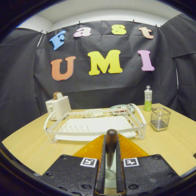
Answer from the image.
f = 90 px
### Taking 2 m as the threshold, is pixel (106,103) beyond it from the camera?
No

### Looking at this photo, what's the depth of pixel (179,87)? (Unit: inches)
27.0 in

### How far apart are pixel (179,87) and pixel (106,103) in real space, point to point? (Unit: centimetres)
90.3 cm

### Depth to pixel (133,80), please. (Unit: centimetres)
82.0 cm

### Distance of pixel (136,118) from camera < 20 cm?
No

